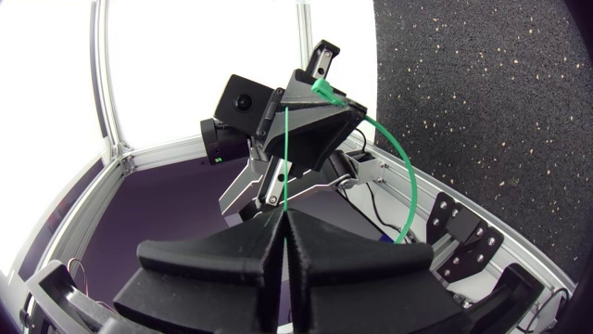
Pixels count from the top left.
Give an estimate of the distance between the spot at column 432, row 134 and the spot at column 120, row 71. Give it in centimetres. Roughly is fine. 91 centimetres
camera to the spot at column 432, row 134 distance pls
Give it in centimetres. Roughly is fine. 32 centimetres
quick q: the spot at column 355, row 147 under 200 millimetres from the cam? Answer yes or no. No
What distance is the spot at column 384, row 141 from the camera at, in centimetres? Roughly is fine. 46 centimetres
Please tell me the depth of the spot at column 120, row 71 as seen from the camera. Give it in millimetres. 520 millimetres
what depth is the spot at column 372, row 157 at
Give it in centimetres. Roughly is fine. 47 centimetres
